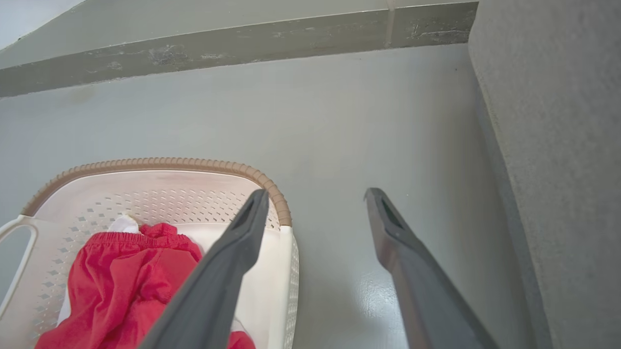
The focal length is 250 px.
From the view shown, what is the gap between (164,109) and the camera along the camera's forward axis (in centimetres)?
47.3

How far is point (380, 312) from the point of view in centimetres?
27.1

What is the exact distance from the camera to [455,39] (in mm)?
427

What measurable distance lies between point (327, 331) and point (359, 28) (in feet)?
1.49

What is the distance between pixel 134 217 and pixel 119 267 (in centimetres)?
7.6

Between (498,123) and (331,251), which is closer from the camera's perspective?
(498,123)

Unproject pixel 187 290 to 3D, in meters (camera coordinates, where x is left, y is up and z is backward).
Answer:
(0.033, -0.031, -0.064)

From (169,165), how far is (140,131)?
11.94 inches

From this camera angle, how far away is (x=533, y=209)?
18.3cm

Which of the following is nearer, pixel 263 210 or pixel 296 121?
pixel 263 210

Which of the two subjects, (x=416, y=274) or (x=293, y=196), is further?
(x=293, y=196)

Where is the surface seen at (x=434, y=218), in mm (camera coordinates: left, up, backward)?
(-154, -55, -308)

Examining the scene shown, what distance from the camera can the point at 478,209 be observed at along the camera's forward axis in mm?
304

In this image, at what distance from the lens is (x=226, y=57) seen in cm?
48.2

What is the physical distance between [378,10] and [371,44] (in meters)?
0.06

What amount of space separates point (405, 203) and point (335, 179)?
97mm

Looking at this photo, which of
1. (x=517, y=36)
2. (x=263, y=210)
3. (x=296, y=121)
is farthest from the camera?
(x=296, y=121)

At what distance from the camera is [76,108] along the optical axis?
0.52 metres

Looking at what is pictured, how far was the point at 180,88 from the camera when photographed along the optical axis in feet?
1.61

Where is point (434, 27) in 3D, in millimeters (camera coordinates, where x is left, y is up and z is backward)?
(-208, 246, -412)

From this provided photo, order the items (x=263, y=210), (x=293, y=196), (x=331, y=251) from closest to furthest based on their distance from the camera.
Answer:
(x=263, y=210) → (x=331, y=251) → (x=293, y=196)

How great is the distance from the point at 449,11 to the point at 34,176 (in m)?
0.81

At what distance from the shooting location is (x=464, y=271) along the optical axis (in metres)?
0.28
